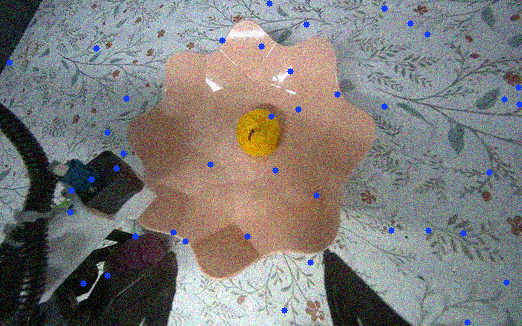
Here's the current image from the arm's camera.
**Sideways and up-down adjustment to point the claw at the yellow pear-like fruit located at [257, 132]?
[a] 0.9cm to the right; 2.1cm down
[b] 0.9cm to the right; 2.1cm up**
b

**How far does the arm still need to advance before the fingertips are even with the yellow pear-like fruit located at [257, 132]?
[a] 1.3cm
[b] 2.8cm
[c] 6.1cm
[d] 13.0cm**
d

